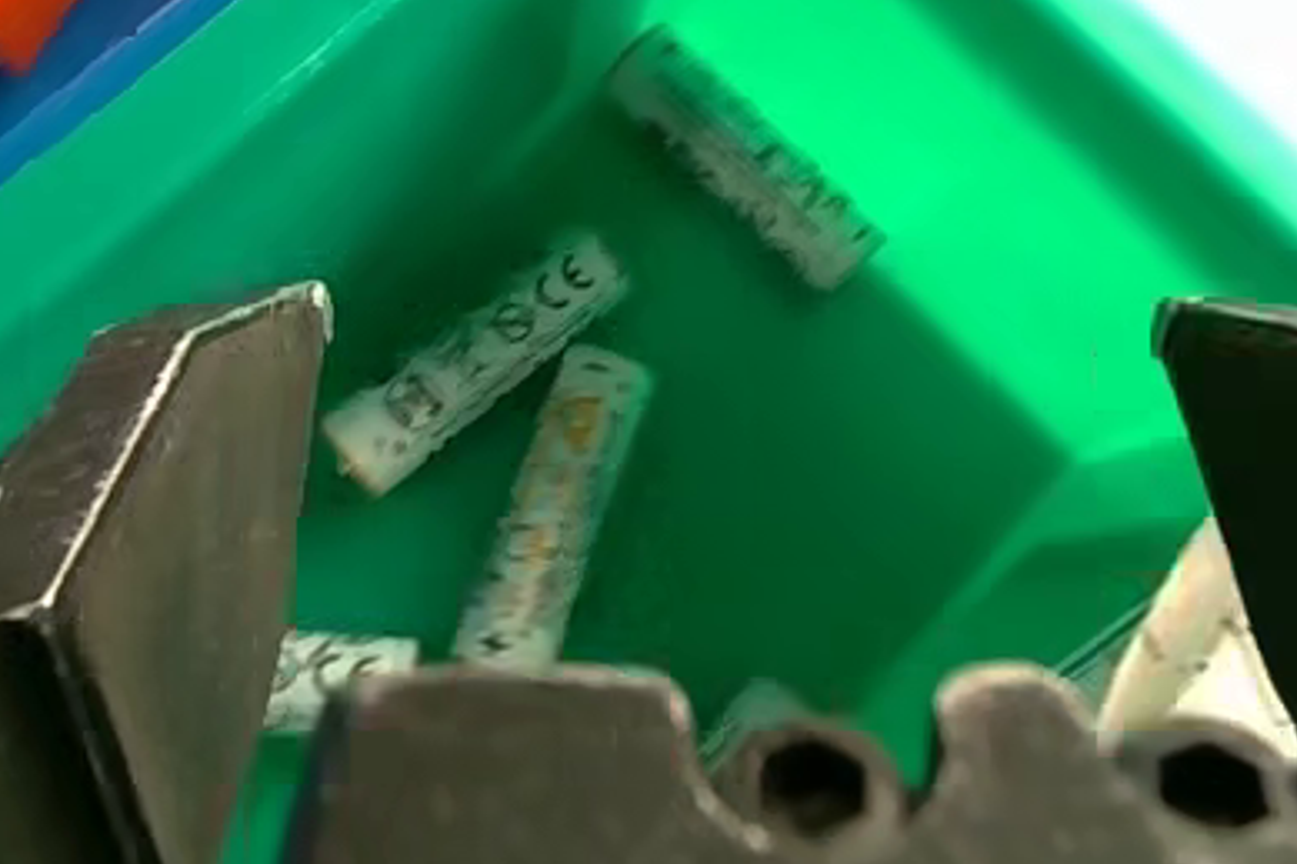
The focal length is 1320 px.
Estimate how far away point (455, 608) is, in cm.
18.6
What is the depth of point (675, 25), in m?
0.197
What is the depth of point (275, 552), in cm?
8.7
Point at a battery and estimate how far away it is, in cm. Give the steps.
Pixel: (518, 612)
Edges: (511, 497), (593, 526)
Apparent size = sqrt((593 - 511)**2 + (526 - 497)**2) = 87 px
Actual size ~ 1.2 cm
Distance from the camera = focal length * actual size / apparent size = 1320 * 1.2 / 87 = 18.2 cm
